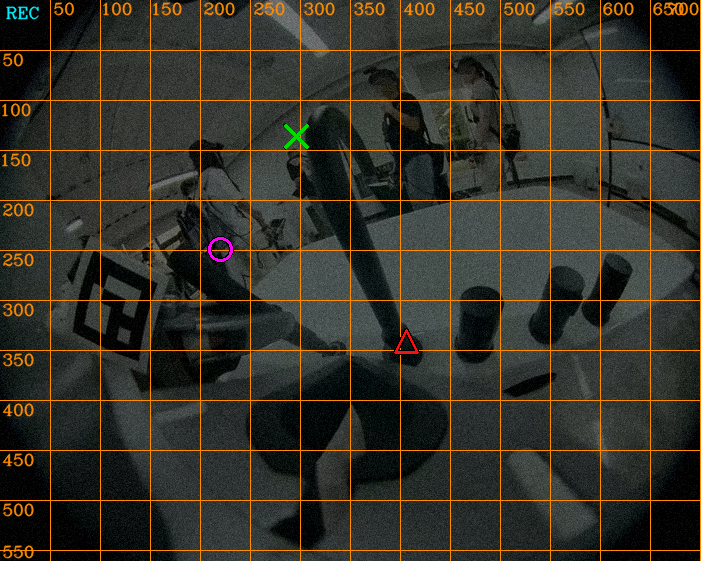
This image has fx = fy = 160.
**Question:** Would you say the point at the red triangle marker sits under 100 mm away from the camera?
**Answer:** No.

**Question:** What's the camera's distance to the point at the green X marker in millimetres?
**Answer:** 2483 mm.

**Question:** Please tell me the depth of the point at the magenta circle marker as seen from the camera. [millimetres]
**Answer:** 871 mm.

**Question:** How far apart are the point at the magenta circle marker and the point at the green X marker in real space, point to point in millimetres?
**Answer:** 3038 mm.

